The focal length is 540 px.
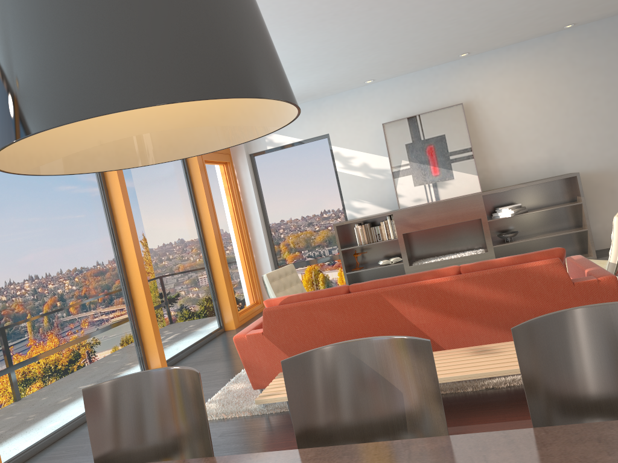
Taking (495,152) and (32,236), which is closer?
(32,236)

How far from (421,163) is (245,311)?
3490mm

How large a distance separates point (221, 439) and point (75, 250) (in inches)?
99.8

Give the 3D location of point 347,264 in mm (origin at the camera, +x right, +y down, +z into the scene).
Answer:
(594, 583, 8169)

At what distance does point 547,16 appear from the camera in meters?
6.62

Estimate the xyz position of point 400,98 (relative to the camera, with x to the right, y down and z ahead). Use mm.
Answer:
(1399, -1965, 8191)

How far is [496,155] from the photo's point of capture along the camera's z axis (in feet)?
25.9

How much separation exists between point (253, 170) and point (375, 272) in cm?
264

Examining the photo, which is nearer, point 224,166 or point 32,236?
point 32,236

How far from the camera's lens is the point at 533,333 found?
1538 mm

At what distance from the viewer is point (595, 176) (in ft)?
24.8

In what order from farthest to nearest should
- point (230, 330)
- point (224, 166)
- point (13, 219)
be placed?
1. point (224, 166)
2. point (230, 330)
3. point (13, 219)

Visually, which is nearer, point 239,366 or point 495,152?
point 239,366

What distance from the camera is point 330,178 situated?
8.67 meters

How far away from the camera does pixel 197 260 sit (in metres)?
7.40

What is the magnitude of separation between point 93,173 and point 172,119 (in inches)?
189

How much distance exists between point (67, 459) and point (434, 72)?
22.3 feet

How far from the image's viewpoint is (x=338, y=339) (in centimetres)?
376

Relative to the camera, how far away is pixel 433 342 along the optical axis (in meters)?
3.61

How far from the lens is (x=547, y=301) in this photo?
133 inches

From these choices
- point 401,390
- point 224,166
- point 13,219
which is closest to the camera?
point 401,390

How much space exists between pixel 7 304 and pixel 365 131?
18.6 feet

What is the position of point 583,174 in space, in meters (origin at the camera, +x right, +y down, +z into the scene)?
(3.91, -0.74, 7.61)
